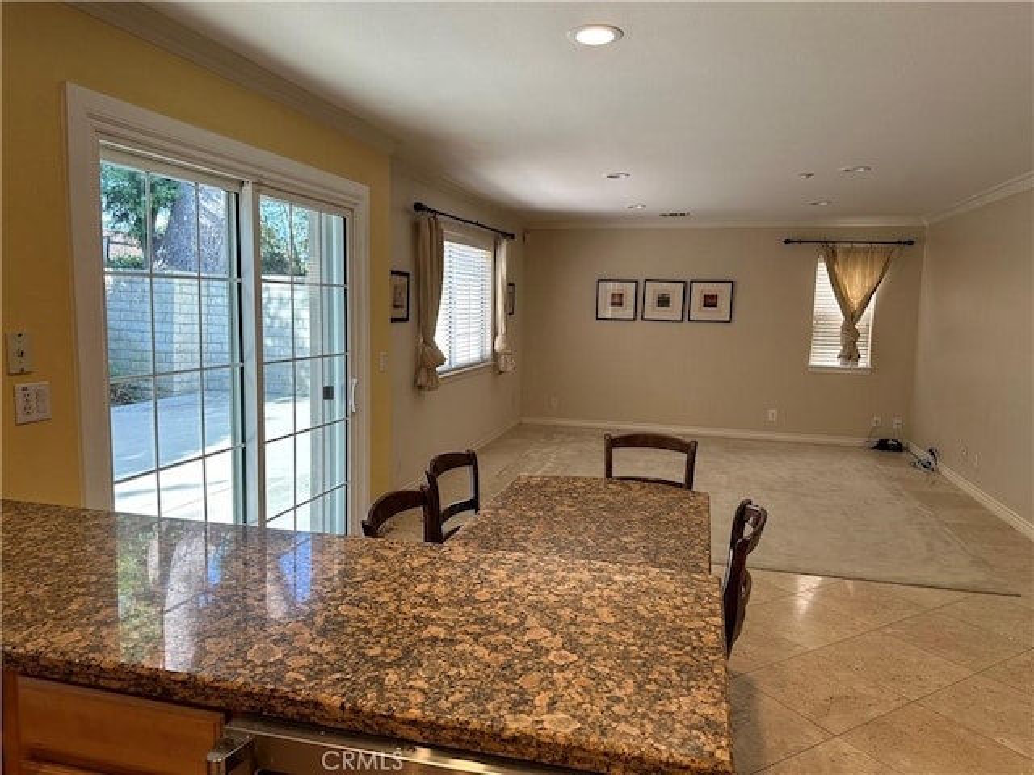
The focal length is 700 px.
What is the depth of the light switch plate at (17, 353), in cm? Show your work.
Edges: (17, 331), (20, 374)
Physical span ≈ 11.9 cm
Span in the image = √((20 − 17)² + (374 − 331)²) = 43 px
Depth = focal length × physical span ÷ span in the image = 700 × 11.9 ÷ 43 = 193.7 cm
